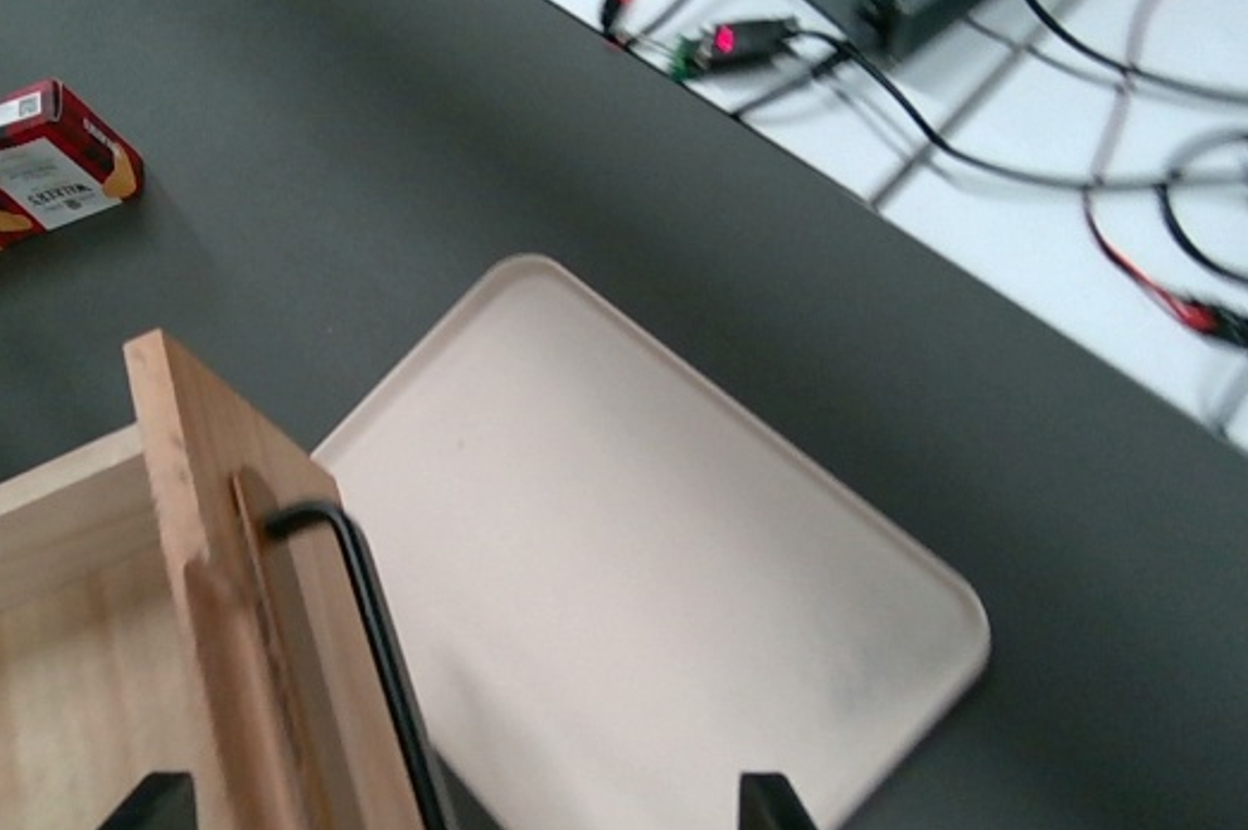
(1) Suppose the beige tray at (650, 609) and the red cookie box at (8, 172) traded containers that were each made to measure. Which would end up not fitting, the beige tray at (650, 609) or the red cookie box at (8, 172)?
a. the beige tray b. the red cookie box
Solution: a
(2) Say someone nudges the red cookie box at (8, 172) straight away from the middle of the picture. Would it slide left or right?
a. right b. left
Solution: b
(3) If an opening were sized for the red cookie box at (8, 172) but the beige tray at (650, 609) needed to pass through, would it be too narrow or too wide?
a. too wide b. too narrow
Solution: b
